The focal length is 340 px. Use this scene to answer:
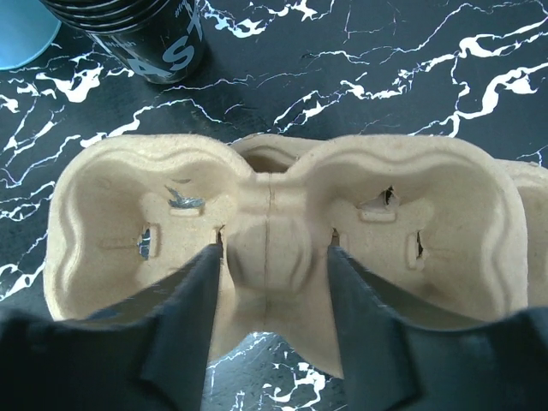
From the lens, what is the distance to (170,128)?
275 millimetres

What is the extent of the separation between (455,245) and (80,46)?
1.072ft

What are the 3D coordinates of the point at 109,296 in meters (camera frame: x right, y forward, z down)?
(-0.087, 0.172, 0.045)

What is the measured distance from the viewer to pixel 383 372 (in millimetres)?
73

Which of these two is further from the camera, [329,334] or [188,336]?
[329,334]

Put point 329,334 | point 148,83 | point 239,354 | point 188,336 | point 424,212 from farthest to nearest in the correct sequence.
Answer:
point 148,83 > point 239,354 > point 424,212 > point 329,334 > point 188,336

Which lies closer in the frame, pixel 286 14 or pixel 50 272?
pixel 50 272

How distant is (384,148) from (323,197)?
36mm

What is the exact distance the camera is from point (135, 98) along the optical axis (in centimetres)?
27.9

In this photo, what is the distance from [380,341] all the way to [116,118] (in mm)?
278

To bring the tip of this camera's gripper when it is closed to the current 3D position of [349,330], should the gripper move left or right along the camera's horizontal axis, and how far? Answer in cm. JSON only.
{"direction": "right", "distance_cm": 2.5}

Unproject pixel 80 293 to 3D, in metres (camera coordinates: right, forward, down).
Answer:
(-0.095, 0.160, 0.041)

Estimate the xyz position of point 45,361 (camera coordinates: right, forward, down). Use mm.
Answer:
(-29, 42, 19)

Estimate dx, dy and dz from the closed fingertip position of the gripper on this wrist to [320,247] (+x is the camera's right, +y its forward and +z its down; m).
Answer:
(0.022, 0.009, -0.001)

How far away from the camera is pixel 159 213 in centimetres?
19.3

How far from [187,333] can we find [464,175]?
0.441ft

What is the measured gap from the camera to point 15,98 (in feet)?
0.94

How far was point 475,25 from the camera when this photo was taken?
27.1cm

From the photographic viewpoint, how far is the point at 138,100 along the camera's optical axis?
0.28 metres

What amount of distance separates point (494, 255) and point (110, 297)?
0.19 metres

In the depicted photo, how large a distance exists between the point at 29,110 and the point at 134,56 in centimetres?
13.5

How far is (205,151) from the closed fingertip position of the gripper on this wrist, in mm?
56

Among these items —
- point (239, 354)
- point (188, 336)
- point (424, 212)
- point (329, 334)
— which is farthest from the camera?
point (239, 354)

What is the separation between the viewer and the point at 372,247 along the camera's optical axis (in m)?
0.18

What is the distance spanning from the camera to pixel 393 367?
0.218 ft

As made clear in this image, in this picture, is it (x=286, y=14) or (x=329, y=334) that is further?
(x=286, y=14)

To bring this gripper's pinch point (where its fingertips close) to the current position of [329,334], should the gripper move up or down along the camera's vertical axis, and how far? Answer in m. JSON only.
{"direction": "down", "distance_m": 0.037}
